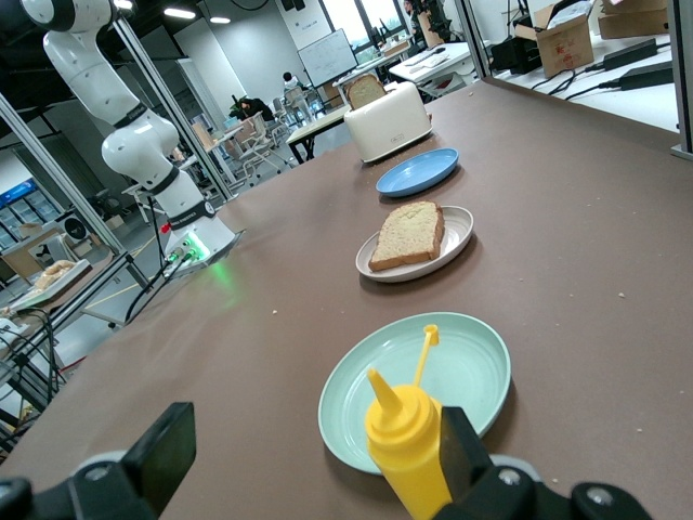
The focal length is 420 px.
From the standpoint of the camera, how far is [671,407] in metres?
0.306

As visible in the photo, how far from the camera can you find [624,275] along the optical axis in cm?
43.6

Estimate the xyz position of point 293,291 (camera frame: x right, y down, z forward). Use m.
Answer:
(-0.101, 0.055, 0.765)

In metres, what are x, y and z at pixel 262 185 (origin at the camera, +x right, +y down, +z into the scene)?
(-0.370, -0.324, 1.785)

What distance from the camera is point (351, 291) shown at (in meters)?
0.670

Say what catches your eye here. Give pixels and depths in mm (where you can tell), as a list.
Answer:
- beige plate [459, 233]
- pale green plate [466, 368]: 421 mm
- yellow squeeze bottle [406, 444]: 205 mm
- blue plate [419, 171]: 963 mm
- white toaster [388, 121]: 1194 mm

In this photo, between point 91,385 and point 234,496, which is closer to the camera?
point 234,496

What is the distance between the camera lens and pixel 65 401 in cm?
80.2

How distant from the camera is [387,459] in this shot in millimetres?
212

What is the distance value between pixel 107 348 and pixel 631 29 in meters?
1.618

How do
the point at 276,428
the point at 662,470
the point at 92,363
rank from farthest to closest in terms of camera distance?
the point at 92,363
the point at 276,428
the point at 662,470

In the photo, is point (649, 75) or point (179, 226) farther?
point (179, 226)

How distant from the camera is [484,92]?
4.656ft

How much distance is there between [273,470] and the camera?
16.83 inches

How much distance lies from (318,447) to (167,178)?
0.898 meters

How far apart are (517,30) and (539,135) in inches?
26.67

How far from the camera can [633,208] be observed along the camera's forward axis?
52.4cm

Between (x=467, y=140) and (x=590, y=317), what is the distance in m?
0.744
